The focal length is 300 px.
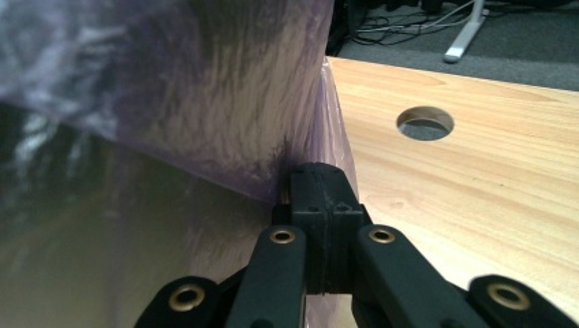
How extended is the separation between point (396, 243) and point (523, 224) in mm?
185

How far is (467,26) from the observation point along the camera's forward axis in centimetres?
150.1

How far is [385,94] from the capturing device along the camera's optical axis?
317mm

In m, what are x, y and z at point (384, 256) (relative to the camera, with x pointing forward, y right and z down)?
(0.063, 0.020, 0.020)

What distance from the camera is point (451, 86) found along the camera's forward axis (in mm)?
304

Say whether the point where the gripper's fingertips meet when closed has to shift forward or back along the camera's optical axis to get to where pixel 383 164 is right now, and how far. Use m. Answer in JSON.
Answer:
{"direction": "forward", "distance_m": 0.142}

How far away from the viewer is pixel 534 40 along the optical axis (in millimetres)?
1370

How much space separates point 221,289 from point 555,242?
220 millimetres

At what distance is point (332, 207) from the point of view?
82 millimetres

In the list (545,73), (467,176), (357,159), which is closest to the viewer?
(467,176)

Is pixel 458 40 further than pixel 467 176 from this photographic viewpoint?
Yes

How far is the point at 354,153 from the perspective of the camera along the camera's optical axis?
0.887ft

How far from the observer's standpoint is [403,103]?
30.3cm

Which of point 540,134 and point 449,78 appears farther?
point 449,78

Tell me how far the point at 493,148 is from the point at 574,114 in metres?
0.077

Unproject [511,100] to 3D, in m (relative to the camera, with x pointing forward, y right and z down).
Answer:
(0.274, 0.207, -0.059)

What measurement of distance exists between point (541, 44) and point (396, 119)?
1563mm

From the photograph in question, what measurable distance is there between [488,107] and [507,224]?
127 mm

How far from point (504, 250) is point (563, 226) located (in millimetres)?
42

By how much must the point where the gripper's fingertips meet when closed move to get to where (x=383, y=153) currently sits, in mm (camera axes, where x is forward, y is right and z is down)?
(150, 74, -16)

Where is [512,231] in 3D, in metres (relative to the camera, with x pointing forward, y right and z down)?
(0.194, 0.148, 0.045)

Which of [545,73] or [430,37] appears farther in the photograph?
[430,37]

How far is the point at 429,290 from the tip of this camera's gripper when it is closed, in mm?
64

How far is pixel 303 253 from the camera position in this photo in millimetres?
64

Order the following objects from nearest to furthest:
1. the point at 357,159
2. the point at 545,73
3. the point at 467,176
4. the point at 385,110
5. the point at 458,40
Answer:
1. the point at 467,176
2. the point at 357,159
3. the point at 385,110
4. the point at 545,73
5. the point at 458,40

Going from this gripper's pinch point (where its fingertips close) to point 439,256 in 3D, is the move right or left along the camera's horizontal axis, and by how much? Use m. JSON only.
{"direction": "right", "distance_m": 0.089}

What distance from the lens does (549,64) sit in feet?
4.068
